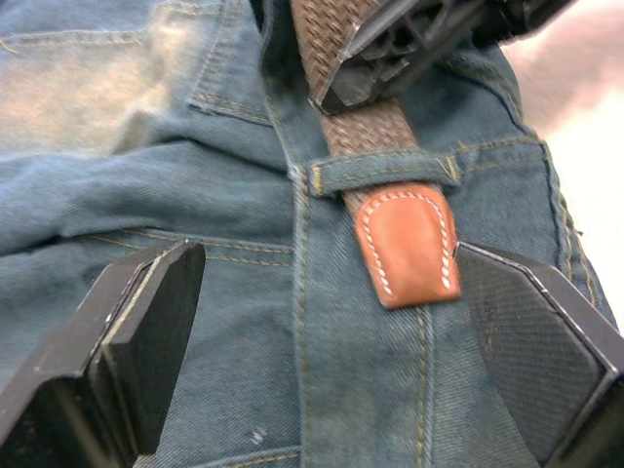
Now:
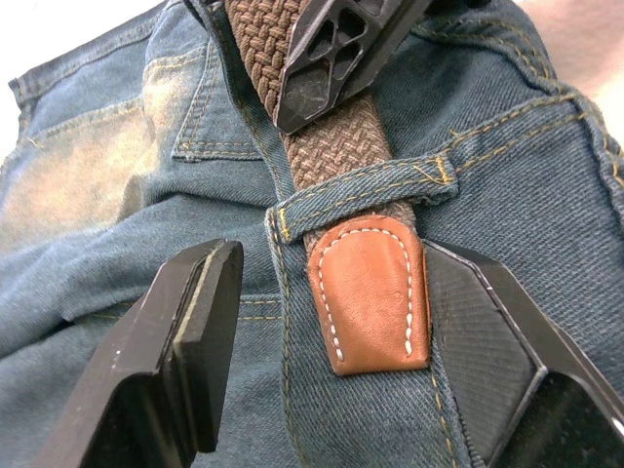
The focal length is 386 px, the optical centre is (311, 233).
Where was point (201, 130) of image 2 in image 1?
[217, 85]
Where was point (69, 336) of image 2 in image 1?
[63, 252]
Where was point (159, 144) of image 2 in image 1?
[170, 88]
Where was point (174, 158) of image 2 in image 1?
[190, 106]
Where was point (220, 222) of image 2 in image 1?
[227, 175]
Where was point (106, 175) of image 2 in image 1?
[93, 102]
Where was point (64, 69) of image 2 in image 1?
out of view
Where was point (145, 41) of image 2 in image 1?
out of view
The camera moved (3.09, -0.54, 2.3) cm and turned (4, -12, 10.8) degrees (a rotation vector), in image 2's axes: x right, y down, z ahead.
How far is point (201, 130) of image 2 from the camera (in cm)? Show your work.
Same point in image 1: (217, 85)
Lens distortion: small
Without the rotation = (217, 85) rotated by (-4, 12, -10.8) degrees = (278, 131)
Shift in x = 278 - 201 = 77 px
Pixels from centre = 278 - 311 = -33 px
Depth = (focal length * move right - pixels from centre * move ahead) / shift = (386 * 3.09 - (-33) * 2.3) / 77 = (1192.74 - (-75.9)) / 77 = 1268.64 / 77 = 16.5 cm
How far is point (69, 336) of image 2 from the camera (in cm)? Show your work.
Same point in image 1: (63, 252)
Lens distortion: small
Without the rotation = (63, 252) rotated by (-4, 12, -10.8) degrees = (172, 311)
Shift in x = 172 - 69 = 103 px
Pixels from centre = 172 - 311 = -139 px
Depth = (focal length * move right - pixels from centre * move ahead) / shift = (386 * 3.09 - (-139) * 2.3) / 103 = (1192.74 - (-319.7)) / 103 = 1512.44 / 103 = 14.7 cm
